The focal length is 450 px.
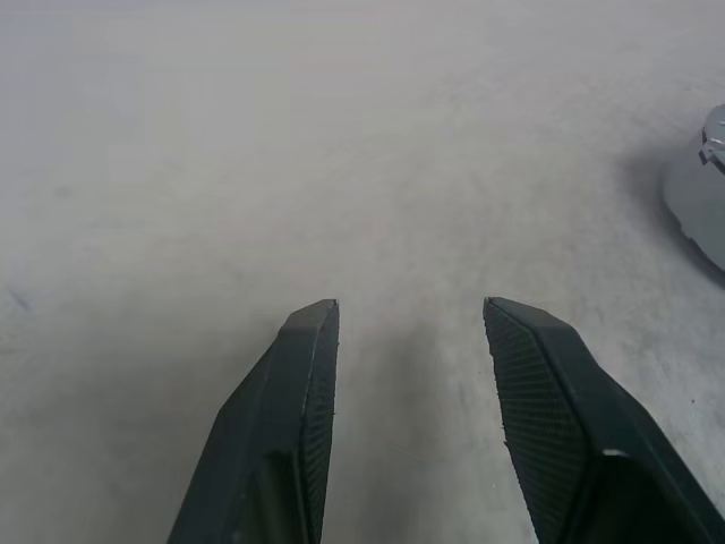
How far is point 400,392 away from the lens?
0.369 ft

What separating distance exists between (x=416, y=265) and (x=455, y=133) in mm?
74

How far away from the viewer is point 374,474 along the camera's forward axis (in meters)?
0.10

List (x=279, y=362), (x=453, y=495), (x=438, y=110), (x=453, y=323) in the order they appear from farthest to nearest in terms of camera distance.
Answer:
(x=438, y=110)
(x=453, y=323)
(x=453, y=495)
(x=279, y=362)

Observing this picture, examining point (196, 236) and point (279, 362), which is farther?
point (196, 236)

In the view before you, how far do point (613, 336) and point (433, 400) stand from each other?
61 millimetres

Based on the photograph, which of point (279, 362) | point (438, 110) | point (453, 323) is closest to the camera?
point (279, 362)

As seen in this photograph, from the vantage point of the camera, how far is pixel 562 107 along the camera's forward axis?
20.2 centimetres

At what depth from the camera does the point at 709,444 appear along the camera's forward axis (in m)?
0.11

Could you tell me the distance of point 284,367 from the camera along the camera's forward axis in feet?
0.23

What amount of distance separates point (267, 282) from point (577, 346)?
0.295 ft

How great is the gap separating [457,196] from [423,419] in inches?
3.34

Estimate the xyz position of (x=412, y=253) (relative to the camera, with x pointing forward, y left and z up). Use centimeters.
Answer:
(14.3, -1.6, 0.7)

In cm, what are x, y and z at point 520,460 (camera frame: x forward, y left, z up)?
(7.8, -2.8, -3.3)

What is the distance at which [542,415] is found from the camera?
0.07m

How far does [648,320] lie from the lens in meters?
0.13

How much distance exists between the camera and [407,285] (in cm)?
13.6

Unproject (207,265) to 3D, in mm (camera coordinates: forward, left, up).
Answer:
(136, 48, 3)

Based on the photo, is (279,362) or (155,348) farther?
(155,348)

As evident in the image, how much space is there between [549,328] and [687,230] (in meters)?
0.10

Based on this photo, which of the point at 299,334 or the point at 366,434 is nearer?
the point at 299,334

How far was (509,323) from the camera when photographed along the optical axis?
82 millimetres

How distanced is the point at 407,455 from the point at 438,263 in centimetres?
6.2
